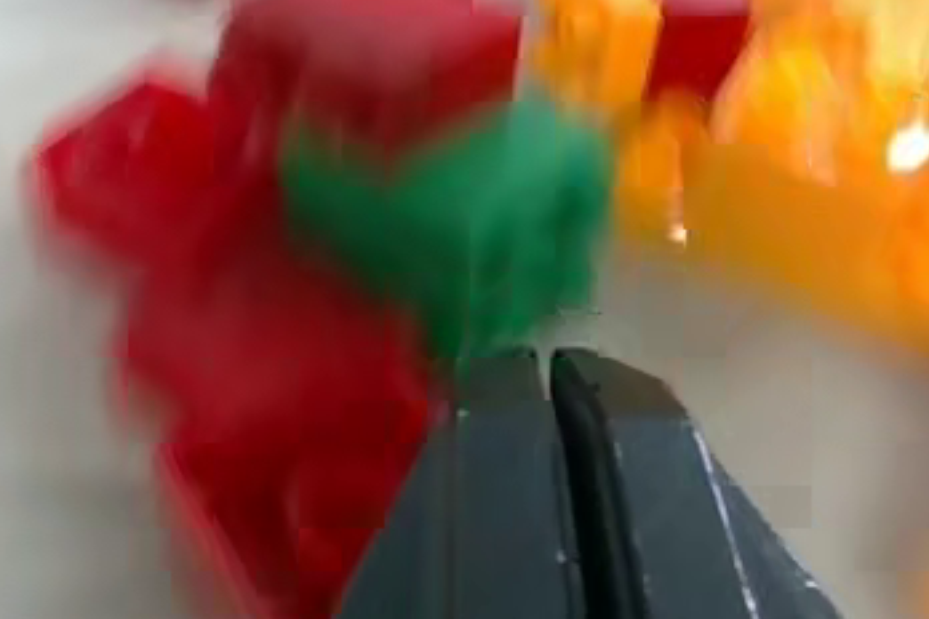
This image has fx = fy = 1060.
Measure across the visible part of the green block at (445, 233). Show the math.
Actual span ≈ 4.0 cm
Edges: (326, 246), (607, 217)
Span in pixels = sqrt((607 - 326)^2 + (246 - 217)^2) = 282 px
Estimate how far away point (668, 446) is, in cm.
7.3
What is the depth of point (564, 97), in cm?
17.0
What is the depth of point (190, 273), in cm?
14.0
